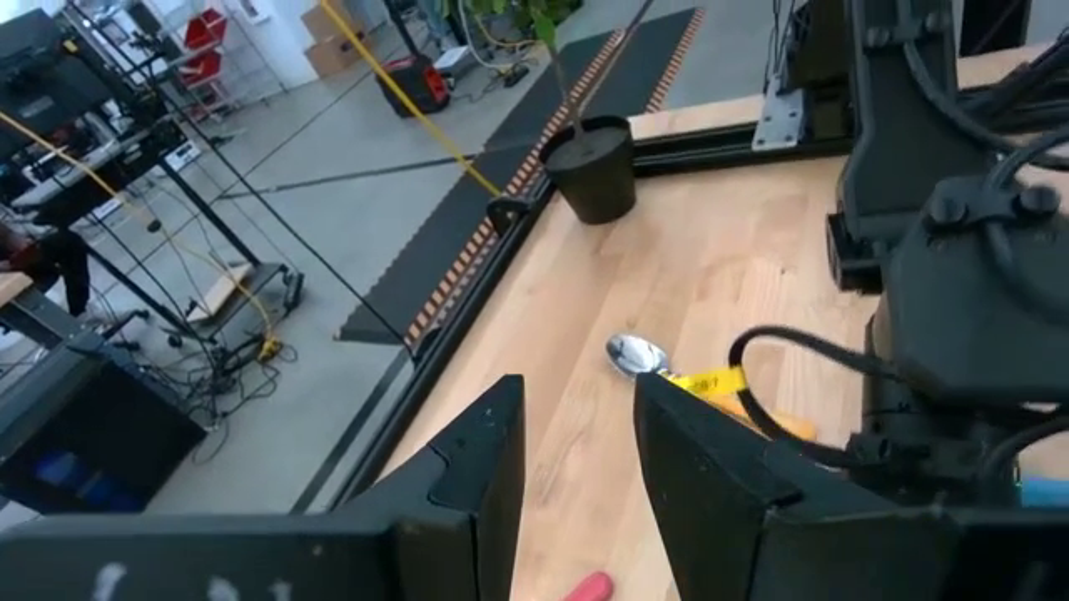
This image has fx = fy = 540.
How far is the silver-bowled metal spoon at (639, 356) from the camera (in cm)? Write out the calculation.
Real size ≈ 5.2 cm
Endpoints: (608, 356), (667, 356)
Apparent size = 667 − 608 = 59 px
Depth = focal length × real size ÷ apparent size = 540 × 5.2 ÷ 59 = 47.6 cm
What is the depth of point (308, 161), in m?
4.604
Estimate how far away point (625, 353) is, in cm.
49.0
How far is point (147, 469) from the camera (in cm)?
212.9
